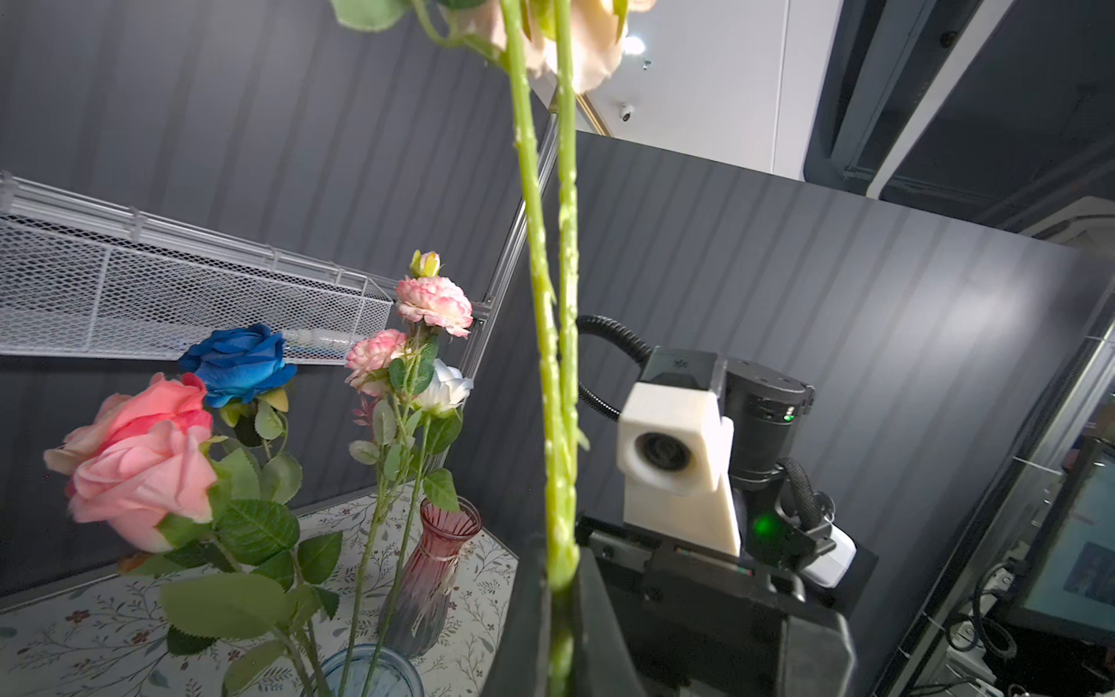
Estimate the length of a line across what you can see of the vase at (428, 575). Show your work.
Actual size ≈ 7.8 cm
Opposite edges: (405, 567), (454, 585)
Size in the image = √((454 - 405)² + (585 - 567)²) = 52 px
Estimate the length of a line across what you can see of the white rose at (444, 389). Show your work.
Actual size ≈ 5.3 cm
Opposite edges: (431, 414), (456, 368)
Size in the image = √((456 - 431)² + (414 - 368)²) = 52 px
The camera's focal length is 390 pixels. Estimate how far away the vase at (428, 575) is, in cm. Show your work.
Depth = focal length · actual size / size in the image = 390 · 7.8 / 52 = 58.5 cm
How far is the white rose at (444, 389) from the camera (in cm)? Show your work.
Depth = focal length · actual size / size in the image = 390 · 5.3 / 52 = 39.8 cm
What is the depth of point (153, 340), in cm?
42.1
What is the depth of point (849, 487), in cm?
68.5
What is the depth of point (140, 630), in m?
0.49
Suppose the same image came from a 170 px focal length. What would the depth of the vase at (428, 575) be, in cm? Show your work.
Depth = focal length · actual size / size in the image = 170 · 7.8 / 52 = 25.5 cm
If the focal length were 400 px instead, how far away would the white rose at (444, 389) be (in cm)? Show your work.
Depth = focal length · actual size / size in the image = 400 · 5.3 / 52 = 40.8 cm
